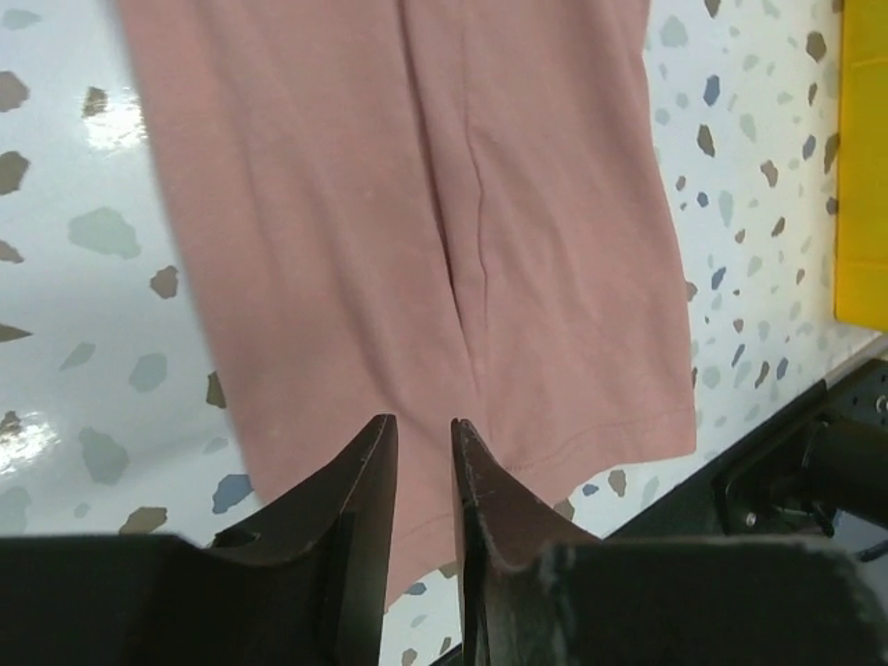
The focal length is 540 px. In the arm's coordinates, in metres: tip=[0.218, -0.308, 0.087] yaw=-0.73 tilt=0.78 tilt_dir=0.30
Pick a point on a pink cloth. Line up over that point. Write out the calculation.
Pink cloth: at (414, 188)
Spot straight below the gripper: (339, 364)
Offset right in the picture ≈ 0.032 m
Offset up in the picture ≈ 0.069 m
Picture right, in the arm's axes = (cos(yaw), sin(yaw)) = (cos(-0.73), sin(-0.73)) = (0.745, -0.667)
Picture up, in the arm's axes = (-sin(yaw), cos(yaw)) = (0.667, 0.745)
Move = offset right × picture right + offset up × picture up = 0.032 × (0.745, -0.667) + 0.069 × (0.667, 0.745) = (0.070, 0.030) m
New position = tip + move = (0.218, -0.308) + (0.070, 0.030) = (0.288, -0.278) m
Distance to move = √(0.070² + 0.030²) = 0.076 m
Lined up before the move (within 0.02 m)? 0.076 ≥ 0.02, so no
